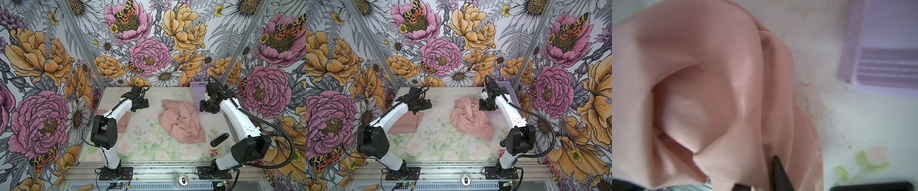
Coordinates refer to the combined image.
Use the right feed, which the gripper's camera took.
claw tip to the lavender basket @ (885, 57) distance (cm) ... 28.3
